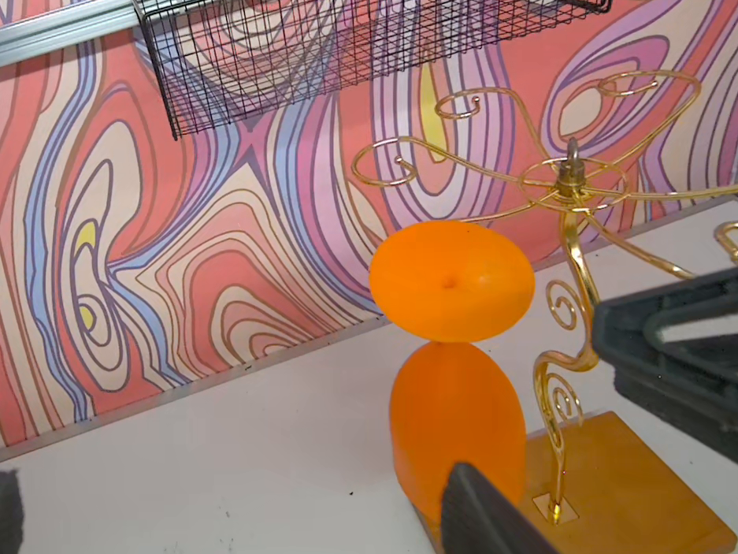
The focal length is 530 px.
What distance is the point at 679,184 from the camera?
91.0 cm

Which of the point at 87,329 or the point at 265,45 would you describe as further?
the point at 87,329

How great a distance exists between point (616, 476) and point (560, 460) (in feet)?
0.261

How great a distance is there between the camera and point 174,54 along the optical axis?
505 millimetres

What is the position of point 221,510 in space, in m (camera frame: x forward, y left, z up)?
(0.564, 0.158, -0.227)

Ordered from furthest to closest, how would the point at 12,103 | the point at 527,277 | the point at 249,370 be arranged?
the point at 249,370 > the point at 12,103 > the point at 527,277

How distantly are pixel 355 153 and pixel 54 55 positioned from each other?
0.367m

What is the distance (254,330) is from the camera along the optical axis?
0.724 meters

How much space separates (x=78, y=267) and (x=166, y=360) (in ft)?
0.582

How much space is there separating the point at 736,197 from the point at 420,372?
77.2 cm

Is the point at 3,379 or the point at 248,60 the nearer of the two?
the point at 248,60

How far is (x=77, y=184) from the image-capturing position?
523mm

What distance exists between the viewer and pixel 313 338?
77.1 centimetres

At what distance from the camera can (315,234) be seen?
69.4 cm

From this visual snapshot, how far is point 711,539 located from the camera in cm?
54.3

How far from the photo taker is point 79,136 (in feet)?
1.636

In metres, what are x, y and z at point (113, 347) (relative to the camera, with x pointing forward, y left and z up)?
(0.641, 0.329, -0.090)

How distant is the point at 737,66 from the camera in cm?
83.5

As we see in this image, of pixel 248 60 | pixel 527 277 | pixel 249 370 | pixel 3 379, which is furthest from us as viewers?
pixel 249 370

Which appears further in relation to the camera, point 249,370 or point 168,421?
point 249,370

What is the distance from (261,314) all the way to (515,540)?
0.649m

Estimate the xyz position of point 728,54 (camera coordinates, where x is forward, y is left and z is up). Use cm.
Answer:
(81.9, -44.6, 28.0)

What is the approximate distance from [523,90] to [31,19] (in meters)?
0.585
